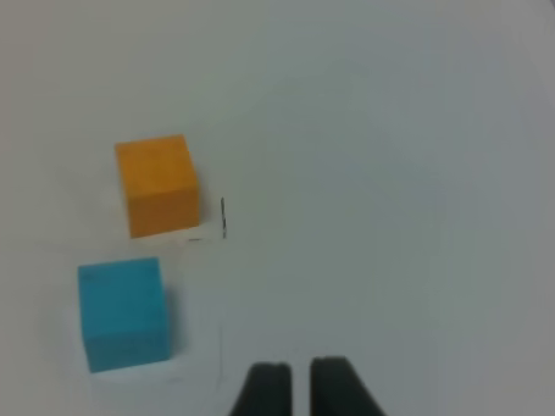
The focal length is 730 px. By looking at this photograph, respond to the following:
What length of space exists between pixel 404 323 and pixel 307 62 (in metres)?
0.22

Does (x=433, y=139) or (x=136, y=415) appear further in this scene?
(x=433, y=139)

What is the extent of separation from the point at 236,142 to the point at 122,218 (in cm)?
9.4

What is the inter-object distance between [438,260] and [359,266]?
47 mm

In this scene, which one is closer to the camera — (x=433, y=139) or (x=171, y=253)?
(x=171, y=253)

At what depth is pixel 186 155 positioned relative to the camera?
41.9cm

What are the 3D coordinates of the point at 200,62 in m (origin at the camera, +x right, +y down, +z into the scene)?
(-0.055, -0.104, 0.530)

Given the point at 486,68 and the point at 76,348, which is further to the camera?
the point at 486,68

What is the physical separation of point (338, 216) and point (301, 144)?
6.3 centimetres

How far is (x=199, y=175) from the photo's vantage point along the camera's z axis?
46.2 centimetres

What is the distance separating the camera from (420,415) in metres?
0.37

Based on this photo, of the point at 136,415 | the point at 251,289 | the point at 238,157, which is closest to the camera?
the point at 136,415

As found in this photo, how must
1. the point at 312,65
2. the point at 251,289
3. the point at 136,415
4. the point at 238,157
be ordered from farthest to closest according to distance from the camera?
the point at 312,65, the point at 238,157, the point at 251,289, the point at 136,415

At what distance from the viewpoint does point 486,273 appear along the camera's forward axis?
428 mm

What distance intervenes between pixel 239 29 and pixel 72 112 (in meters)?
0.15

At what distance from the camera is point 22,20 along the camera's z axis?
1.787 ft

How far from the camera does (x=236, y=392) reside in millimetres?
371

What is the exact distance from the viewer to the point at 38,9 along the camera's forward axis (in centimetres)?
55.3

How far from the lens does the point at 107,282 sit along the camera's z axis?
0.37 meters

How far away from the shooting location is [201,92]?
1.674ft

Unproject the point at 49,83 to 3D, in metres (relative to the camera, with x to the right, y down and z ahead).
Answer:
(-0.156, -0.085, 0.503)

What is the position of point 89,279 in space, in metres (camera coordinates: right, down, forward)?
(-0.094, 0.036, 0.366)

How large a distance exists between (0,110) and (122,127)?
8.1 centimetres
